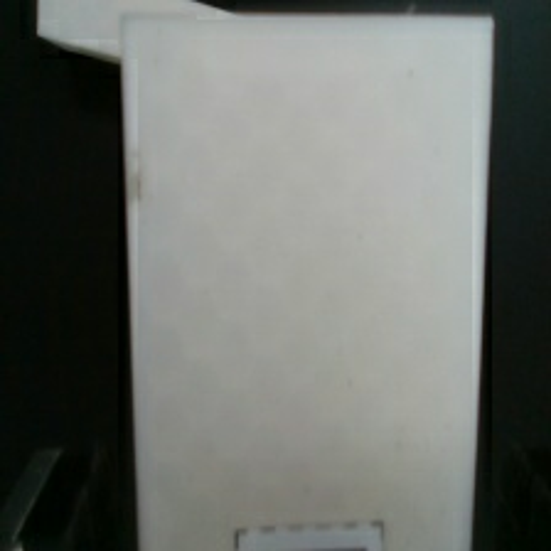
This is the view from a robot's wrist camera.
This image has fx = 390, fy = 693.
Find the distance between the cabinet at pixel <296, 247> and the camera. Around 2.4 in.
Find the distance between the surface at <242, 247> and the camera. Around 2.4 in.
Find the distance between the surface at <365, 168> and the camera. Around 2.4 in.
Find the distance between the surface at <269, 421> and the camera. Around 2.5 in.
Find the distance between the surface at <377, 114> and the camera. Around 2.4 in.
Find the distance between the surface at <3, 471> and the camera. Around 9.2 in.
